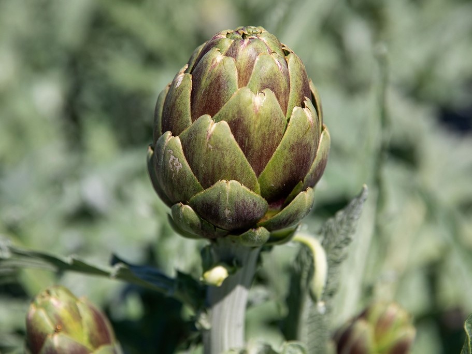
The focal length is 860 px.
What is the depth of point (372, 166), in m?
0.593
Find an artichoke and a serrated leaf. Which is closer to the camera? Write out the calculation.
Artichoke: pixel (239, 140), depth ~ 40.0 cm
Serrated leaf: pixel (340, 238), depth ~ 47.3 cm
Depths: 40.0 < 47.3
Answer: artichoke
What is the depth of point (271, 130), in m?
0.400
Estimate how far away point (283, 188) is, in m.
0.414
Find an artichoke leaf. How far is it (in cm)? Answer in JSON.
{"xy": [290, 156], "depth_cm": 40.5}
